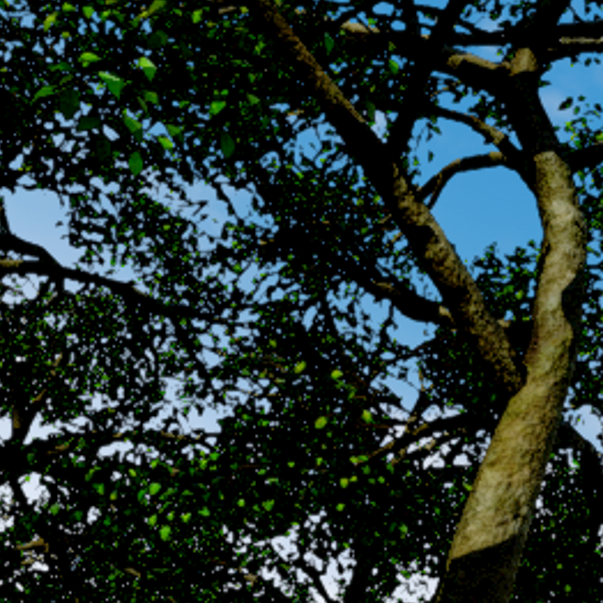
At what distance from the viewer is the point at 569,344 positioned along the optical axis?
23.3 ft

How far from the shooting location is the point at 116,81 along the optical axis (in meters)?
6.59

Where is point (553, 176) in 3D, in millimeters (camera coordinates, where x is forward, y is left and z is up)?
(8442, -3032, 1468)

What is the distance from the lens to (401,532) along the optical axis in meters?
11.7

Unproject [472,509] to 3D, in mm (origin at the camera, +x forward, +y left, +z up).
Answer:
(5978, -1484, -1774)

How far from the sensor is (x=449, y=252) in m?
7.42

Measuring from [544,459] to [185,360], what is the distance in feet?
54.9

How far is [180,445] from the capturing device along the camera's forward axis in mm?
10964

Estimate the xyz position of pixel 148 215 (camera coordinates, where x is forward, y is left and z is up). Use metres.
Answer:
(11.91, 2.20, 1.27)

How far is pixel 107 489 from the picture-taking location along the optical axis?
9911 millimetres

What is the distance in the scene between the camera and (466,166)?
526 inches

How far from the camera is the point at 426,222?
748cm

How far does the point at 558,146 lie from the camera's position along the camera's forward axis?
875 cm
